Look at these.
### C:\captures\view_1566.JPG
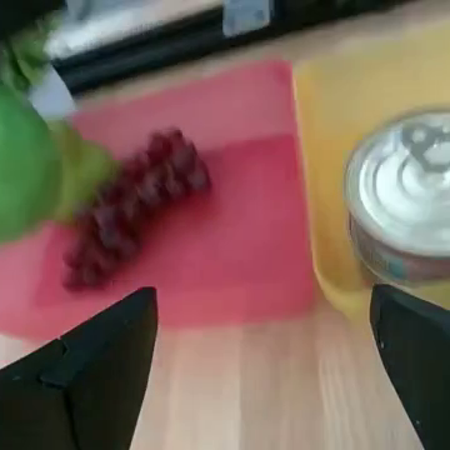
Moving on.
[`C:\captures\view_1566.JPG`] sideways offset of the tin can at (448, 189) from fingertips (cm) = 9 to the right
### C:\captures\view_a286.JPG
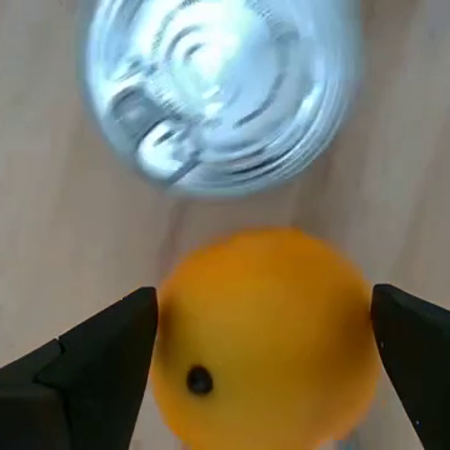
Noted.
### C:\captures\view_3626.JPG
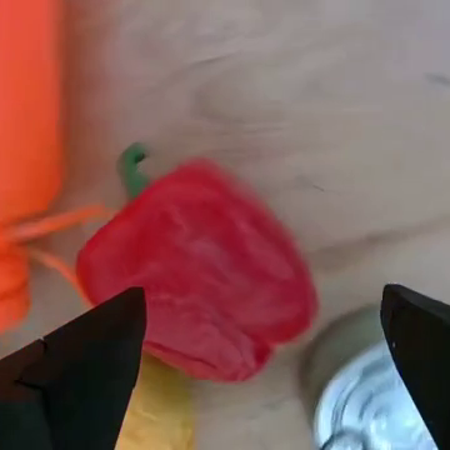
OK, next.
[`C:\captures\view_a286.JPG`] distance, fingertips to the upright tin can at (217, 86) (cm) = 7
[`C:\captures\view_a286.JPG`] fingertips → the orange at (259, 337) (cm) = 1
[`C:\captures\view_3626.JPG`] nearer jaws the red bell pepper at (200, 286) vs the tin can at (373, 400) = red bell pepper
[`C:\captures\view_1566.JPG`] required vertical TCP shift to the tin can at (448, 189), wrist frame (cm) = 1 up
